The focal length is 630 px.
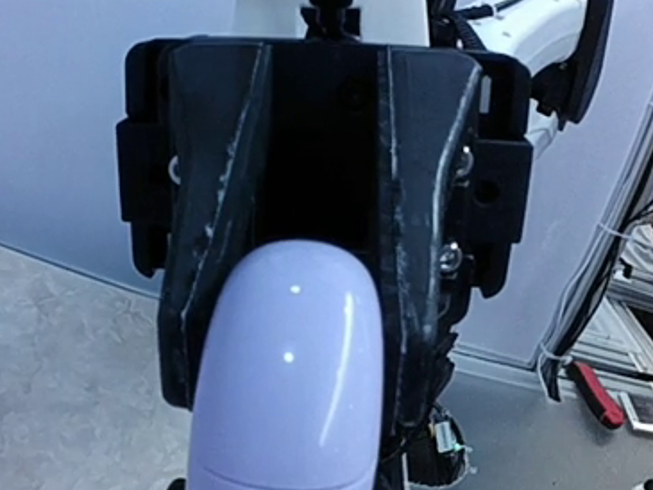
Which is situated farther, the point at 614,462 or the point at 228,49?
the point at 614,462

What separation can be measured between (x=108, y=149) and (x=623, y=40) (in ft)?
1.947

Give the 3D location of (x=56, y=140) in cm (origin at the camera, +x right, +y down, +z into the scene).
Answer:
(-31.3, -11.9, 68.1)

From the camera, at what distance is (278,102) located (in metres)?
0.133

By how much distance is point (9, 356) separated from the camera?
51.0 cm

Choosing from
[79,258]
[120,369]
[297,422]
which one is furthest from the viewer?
[79,258]

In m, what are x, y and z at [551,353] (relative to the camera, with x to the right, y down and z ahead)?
(0.286, 0.139, 0.762)

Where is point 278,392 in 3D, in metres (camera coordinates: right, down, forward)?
(-0.005, 0.017, 0.071)

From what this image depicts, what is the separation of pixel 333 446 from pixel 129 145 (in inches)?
3.92

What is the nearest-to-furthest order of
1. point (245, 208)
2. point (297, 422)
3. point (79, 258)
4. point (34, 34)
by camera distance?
point (297, 422) < point (245, 208) < point (34, 34) < point (79, 258)

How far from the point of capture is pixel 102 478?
43.4cm

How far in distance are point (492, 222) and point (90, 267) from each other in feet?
2.238

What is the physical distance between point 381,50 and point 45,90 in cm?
64.0

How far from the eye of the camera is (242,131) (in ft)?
0.325

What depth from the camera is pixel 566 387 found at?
2.506ft

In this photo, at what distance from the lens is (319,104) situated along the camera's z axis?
0.437ft

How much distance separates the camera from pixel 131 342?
0.591 metres

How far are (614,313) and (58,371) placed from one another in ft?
2.991

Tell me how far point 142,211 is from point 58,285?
1.776 feet

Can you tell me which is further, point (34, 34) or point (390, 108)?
point (34, 34)

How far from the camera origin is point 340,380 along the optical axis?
7.3cm

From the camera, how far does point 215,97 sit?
0.107 m

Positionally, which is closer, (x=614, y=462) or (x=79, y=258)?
(x=614, y=462)
